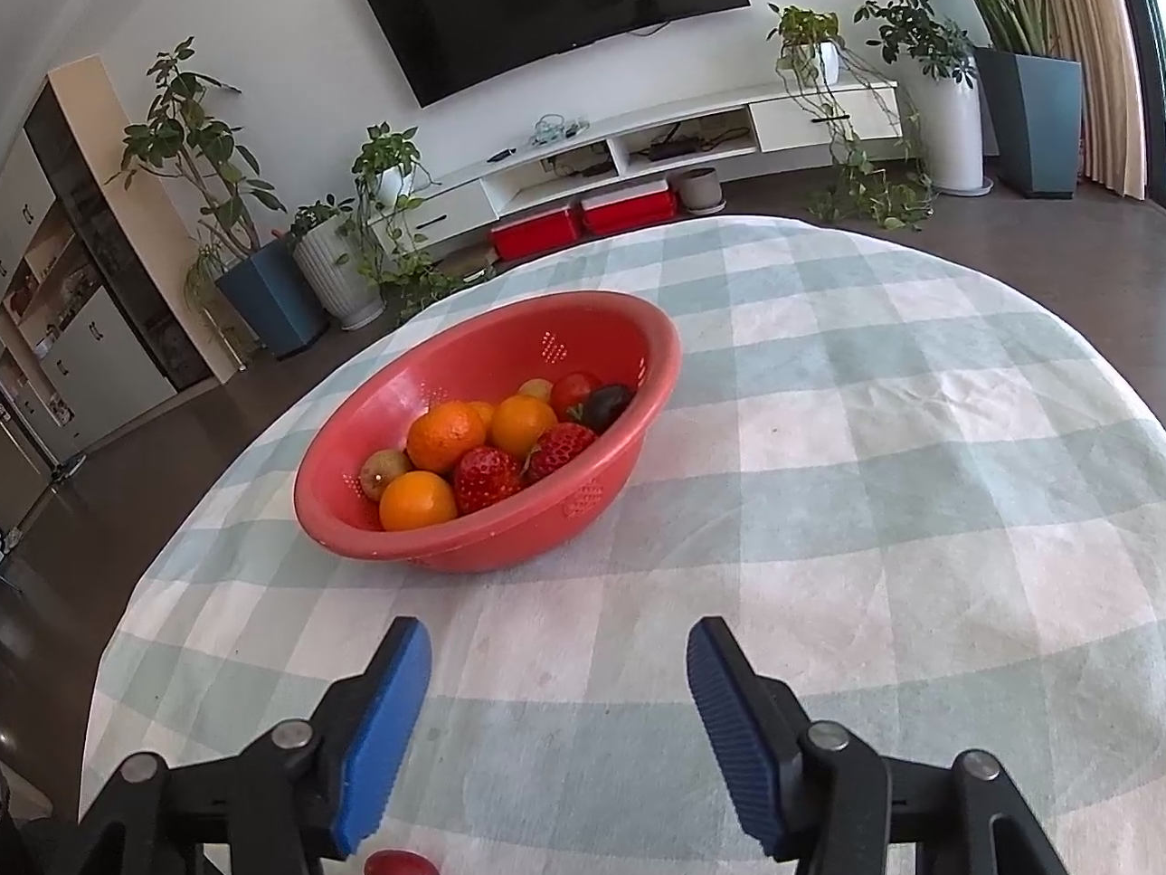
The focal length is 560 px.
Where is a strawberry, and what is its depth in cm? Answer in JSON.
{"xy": [485, 477], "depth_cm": 24.6}
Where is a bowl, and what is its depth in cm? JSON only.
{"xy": [615, 334], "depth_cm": 27.3}
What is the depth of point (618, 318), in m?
0.267
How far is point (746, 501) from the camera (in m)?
0.217
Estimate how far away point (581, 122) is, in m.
1.807
